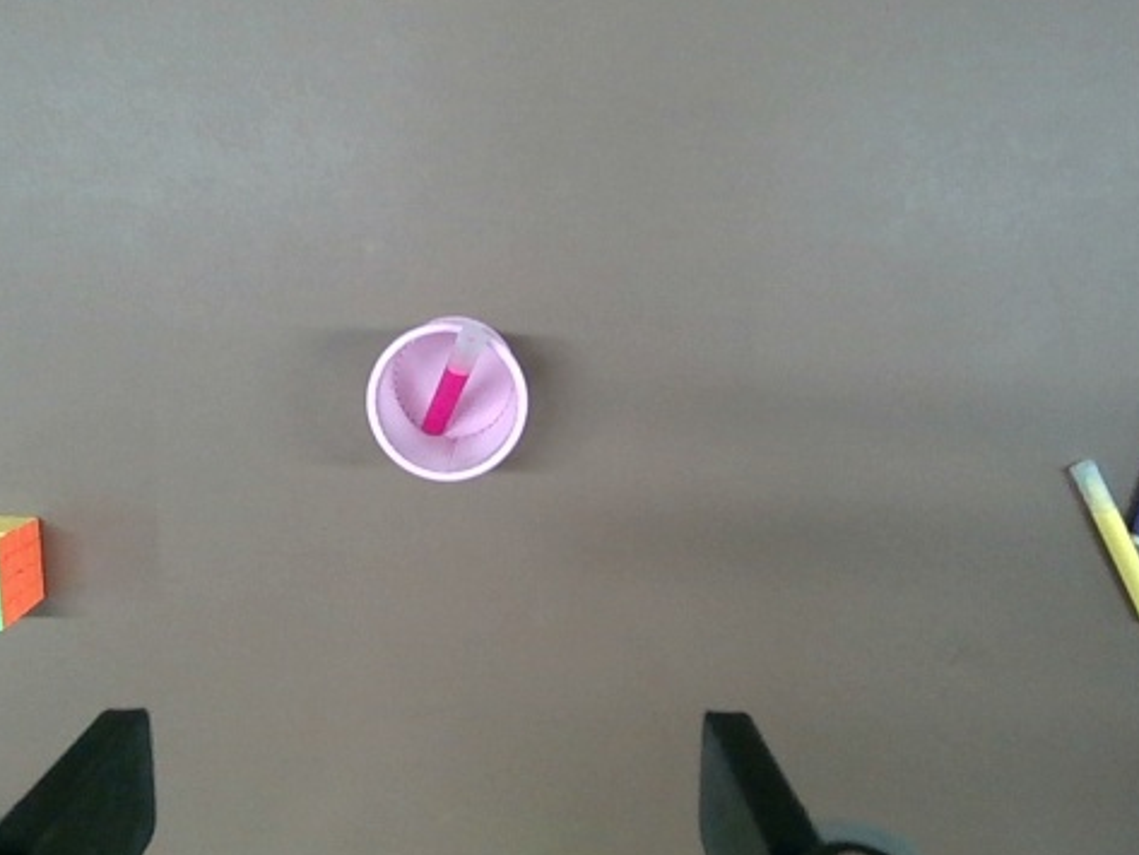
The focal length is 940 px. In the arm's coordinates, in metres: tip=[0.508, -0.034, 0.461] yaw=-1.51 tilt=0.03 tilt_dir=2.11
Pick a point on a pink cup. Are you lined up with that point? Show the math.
Pink cup: at (463, 449)
Spot straight below the gripper: (486, 462)
Error right in the image ≈ -0.015 m
Error up in the image ≈ 0.001 m
Image right, in the arm's axes = (cos(yaw), sin(yaw)) = (cos(-1.51), sin(-1.51)) = (0.061, -0.998)
Image up, in the arm's axes = (-sin(yaw), cos(yaw)) = (0.998, 0.061)
Move = error right × image right + error up × image up = -0.015 × (0.061, -0.998) + 0.001 × (0.998, 0.061) = (0.000, 0.015) m
Goal = tip + move = (0.508, -0.034) + (0.000, 0.015) = (0.508, -0.019) m
Length of the move = √(0.000² + 0.015²) = 0.015 m
Lined up (within 0.02 m)? 0.015 < 0.02, so yes
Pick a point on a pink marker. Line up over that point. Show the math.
Pink marker: at (473, 340)
Spot straight below the gripper: (486, 462)
Error right in the image ≈ -0.007 m
Error up in the image ≈ 0.069 m
Image right, in the arm's axes = (cos(yaw), sin(yaw)) = (cos(-1.51), sin(-1.51)) = (0.061, -0.998)
Image up, in the arm's axes = (-sin(yaw), cos(yaw)) = (0.998, 0.061)
Move = error right × image right + error up × image up = -0.007 × (0.061, -0.998) + 0.069 × (0.998, 0.061) = (0.068, 0.011) m
Goal = tip + move = (0.508, -0.034) + (0.068, 0.011) = (0.576, -0.023) m
Length of the move = √(0.068² + 0.011²) = 0.069 m
Lined up to begin with (within 0.02 m)? 0.069 ≥ 0.02, so no
